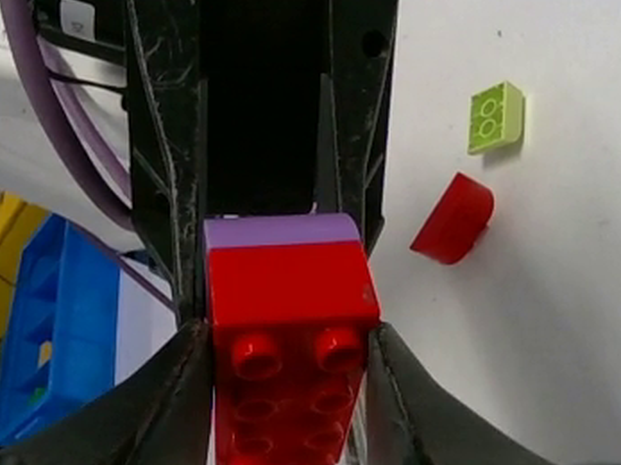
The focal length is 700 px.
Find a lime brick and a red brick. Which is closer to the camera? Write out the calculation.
Lime brick: pixel (498, 117), depth: about 48.5 cm
Red brick: pixel (290, 355), depth: about 13.7 cm
Comparison: 13.7 < 48.5
Closer to the camera: red brick
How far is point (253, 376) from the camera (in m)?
0.136
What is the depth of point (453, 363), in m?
0.467
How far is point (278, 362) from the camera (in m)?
0.133
